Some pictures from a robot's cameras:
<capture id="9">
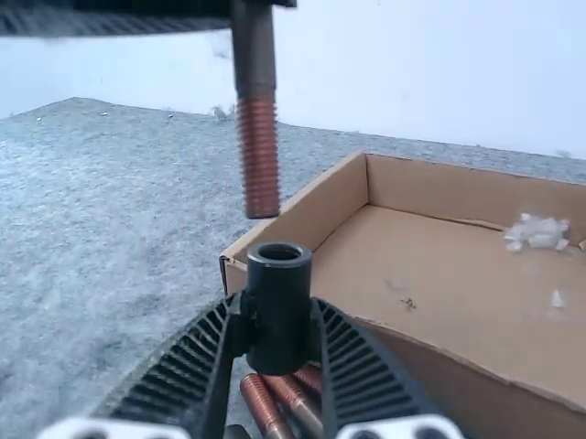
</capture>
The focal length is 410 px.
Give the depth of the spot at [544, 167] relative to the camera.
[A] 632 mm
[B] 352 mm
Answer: [B] 352 mm
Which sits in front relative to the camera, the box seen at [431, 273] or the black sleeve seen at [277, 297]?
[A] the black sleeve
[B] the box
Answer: [A] the black sleeve
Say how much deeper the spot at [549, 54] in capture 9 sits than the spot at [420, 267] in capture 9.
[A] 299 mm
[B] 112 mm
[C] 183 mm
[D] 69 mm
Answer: [B] 112 mm
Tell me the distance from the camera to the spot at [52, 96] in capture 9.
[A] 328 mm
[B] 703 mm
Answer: [B] 703 mm
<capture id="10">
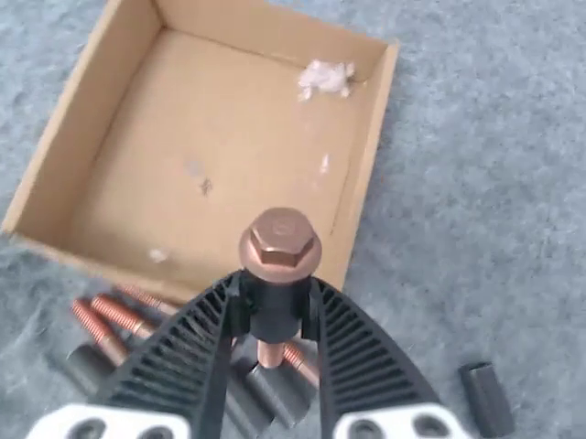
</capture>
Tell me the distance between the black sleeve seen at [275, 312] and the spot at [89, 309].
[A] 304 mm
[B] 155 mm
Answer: [B] 155 mm
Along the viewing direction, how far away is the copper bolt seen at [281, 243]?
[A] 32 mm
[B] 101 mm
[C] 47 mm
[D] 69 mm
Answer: [B] 101 mm
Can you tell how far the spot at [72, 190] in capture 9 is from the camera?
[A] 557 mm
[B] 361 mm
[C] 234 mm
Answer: [B] 361 mm
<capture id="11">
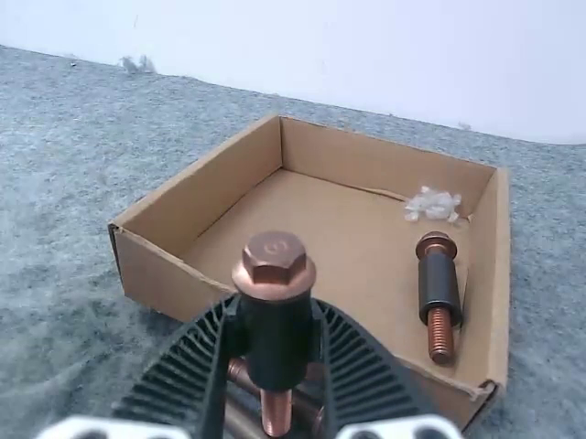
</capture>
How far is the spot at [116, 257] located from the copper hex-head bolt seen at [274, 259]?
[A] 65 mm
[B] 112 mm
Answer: [B] 112 mm
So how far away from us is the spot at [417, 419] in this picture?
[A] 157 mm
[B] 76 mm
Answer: [B] 76 mm
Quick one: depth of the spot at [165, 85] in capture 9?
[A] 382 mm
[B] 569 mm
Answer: [B] 569 mm
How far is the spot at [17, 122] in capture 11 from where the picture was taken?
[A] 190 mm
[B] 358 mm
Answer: [B] 358 mm
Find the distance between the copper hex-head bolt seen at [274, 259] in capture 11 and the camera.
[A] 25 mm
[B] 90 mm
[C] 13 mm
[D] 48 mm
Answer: [B] 90 mm
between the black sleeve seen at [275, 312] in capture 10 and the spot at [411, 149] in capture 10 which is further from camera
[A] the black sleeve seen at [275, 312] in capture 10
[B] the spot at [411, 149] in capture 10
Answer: [B] the spot at [411, 149] in capture 10
